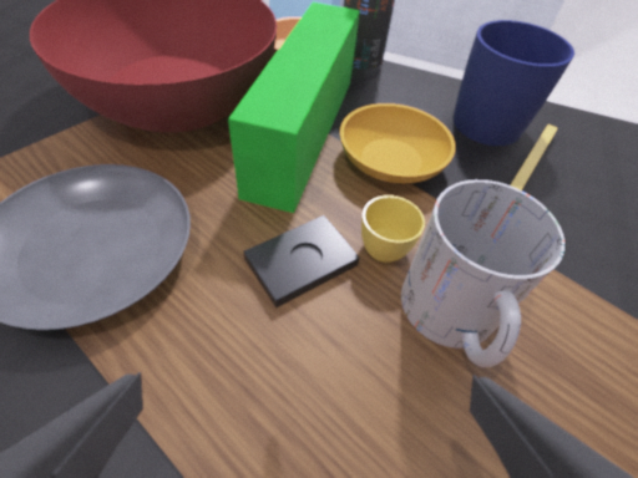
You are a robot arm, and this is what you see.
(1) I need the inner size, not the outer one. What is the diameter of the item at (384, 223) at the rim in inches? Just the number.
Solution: 1.8
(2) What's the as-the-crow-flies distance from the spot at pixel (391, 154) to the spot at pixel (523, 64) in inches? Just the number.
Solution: 5.5
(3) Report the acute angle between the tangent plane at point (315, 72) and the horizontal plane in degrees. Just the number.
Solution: 0
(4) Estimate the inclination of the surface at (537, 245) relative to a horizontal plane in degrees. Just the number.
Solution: 89
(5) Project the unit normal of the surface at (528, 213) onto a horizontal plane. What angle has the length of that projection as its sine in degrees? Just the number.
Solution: 89
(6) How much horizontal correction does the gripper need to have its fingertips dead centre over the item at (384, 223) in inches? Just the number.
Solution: 7.0
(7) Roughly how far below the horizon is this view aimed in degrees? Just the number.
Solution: 51
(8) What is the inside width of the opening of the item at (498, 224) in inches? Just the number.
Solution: 2.8
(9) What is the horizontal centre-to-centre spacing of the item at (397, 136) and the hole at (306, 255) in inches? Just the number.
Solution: 6.2
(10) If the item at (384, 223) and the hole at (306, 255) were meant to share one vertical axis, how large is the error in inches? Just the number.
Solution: 2.7
